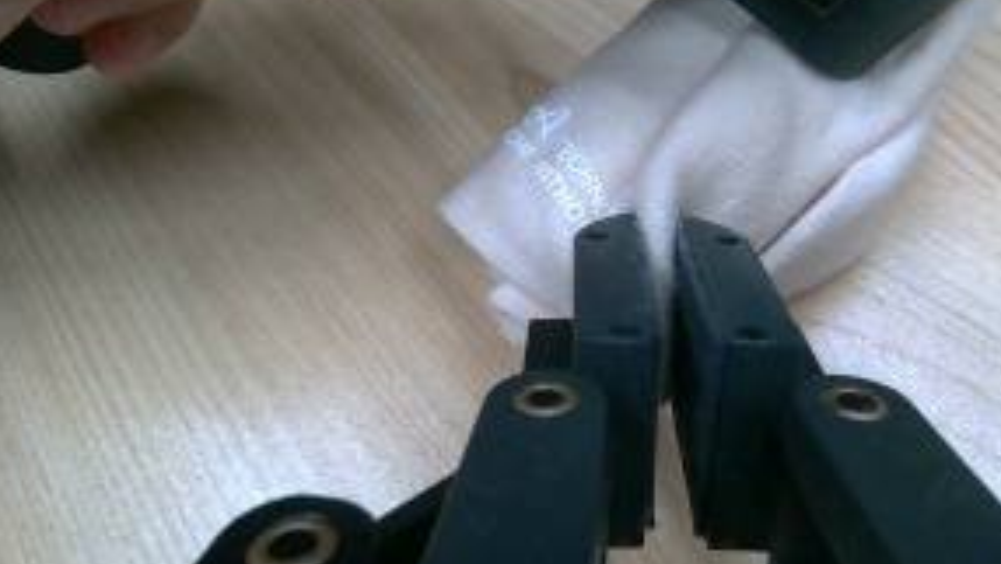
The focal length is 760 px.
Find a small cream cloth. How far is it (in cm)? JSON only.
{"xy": [694, 124], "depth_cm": 9.3}
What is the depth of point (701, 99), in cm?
9.5
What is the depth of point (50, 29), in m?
0.115
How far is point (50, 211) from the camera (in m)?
0.148
